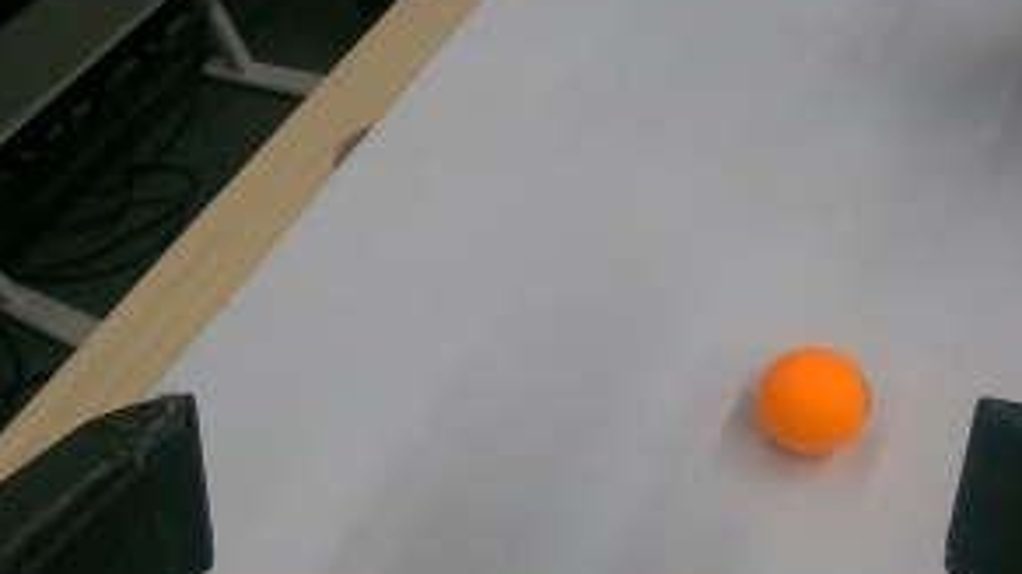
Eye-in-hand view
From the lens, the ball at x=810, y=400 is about 27.5 cm away.
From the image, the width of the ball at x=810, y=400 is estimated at 4.2 cm.
